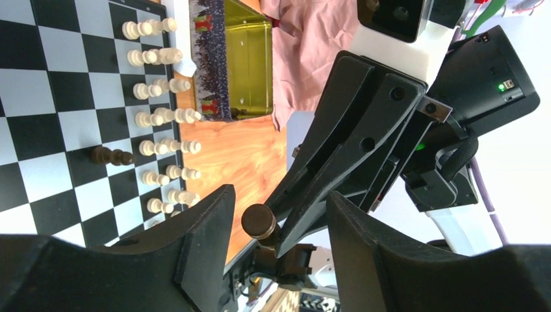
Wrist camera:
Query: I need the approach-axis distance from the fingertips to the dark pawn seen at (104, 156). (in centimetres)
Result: 7.4cm.
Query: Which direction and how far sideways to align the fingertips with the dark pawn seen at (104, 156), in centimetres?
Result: Left: 15.6cm.
